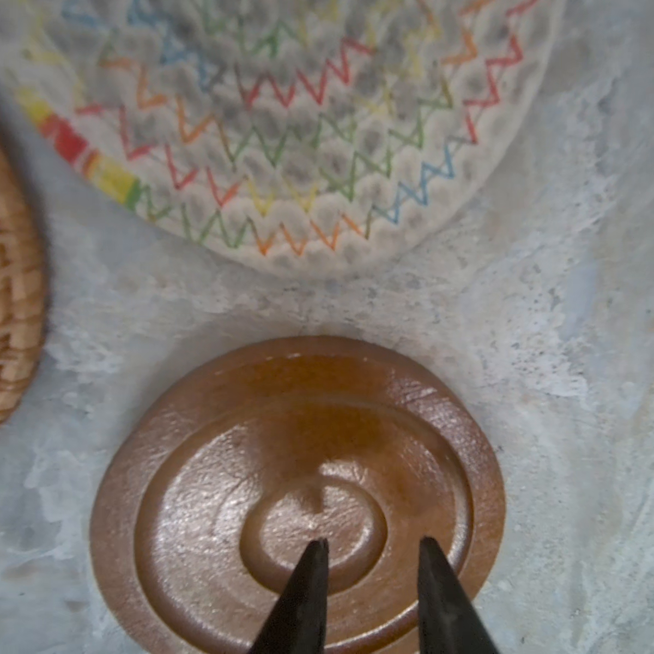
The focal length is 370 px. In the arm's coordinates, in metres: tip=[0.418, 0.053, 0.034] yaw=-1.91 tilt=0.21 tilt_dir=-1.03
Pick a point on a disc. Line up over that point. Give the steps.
Disc: at (298, 454)
Spot straight below the gripper: (366, 524)
Error right in the picture: about -0.018 m
Error up in the picture: about 0.023 m
Picture right, in the arm's axes = (cos(yaw), sin(yaw)) = (cos(-1.91), sin(-1.91)) = (-0.333, -0.943)
Picture up, in the arm's axes = (-sin(yaw), cos(yaw)) = (0.943, -0.333)
Move = error right * picture right + error up * picture up = -0.018 * (-0.333, -0.943) + 0.023 * (0.943, -0.333) = (0.028, 0.009) m
Target = tip + move = (0.418, 0.053) + (0.028, 0.009) = (0.446, 0.062) m
Length of the move = sqrt(0.028^2 + 0.009^2) = 0.029 m
Lined up already (within 0.02 m)? 0.029 >= 0.02, so no
